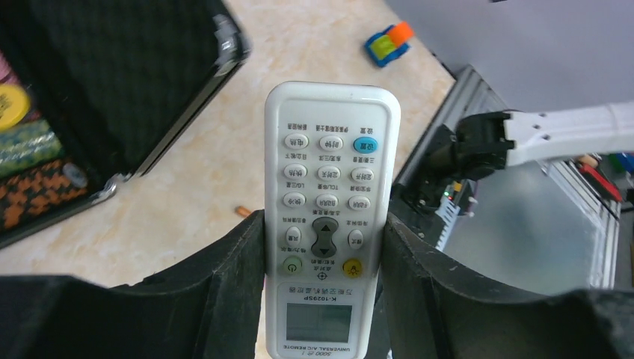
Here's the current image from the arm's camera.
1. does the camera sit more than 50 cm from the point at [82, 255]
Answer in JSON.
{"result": false}
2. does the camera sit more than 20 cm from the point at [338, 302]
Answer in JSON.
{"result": false}
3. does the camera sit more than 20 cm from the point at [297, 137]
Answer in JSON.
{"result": false}
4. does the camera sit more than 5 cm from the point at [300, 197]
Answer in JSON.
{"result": true}
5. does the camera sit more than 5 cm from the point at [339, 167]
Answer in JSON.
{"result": true}
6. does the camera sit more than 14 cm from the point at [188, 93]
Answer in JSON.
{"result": true}
